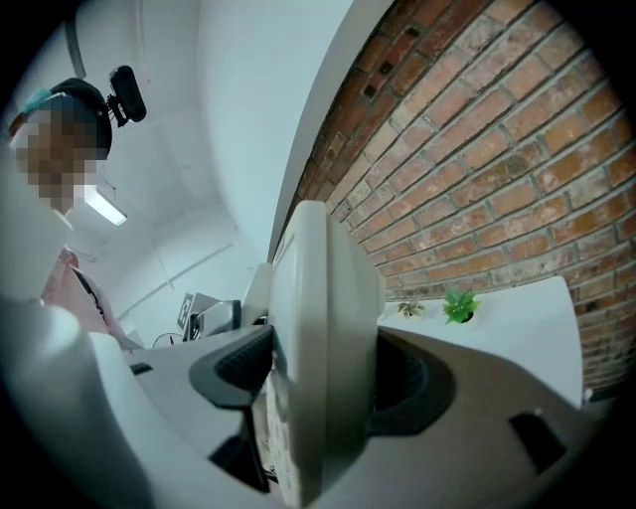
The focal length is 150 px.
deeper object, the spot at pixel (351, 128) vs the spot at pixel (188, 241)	The spot at pixel (188, 241)
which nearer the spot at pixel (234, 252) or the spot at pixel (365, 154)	The spot at pixel (365, 154)
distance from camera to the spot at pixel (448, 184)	26 centimeters
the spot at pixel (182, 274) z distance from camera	192 centimeters
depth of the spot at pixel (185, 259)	200 centimeters
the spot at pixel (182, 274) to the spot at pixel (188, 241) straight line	58 centimeters
